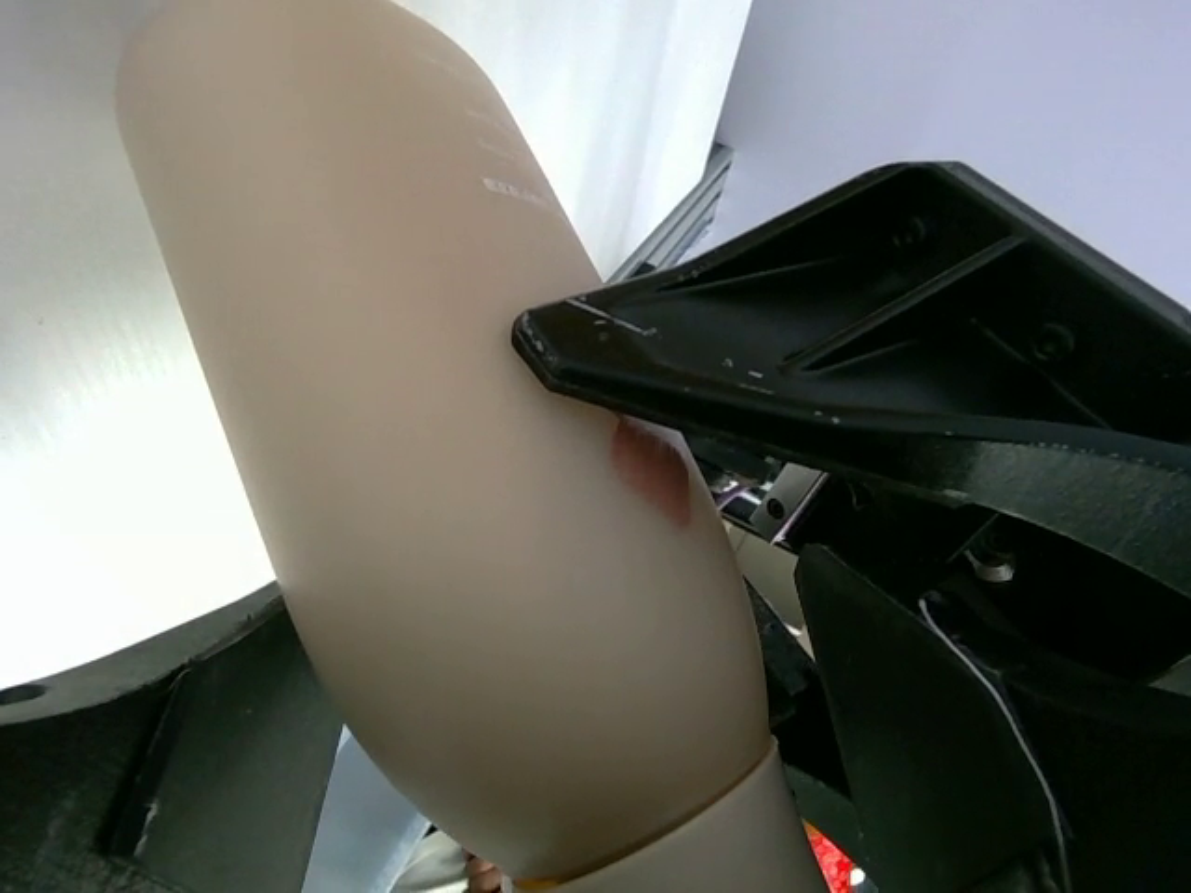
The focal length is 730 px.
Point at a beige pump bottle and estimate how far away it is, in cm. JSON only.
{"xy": [507, 572], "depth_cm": 8.6}
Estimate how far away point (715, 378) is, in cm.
9.4
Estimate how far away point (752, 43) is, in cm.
62.4
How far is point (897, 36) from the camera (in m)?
0.579
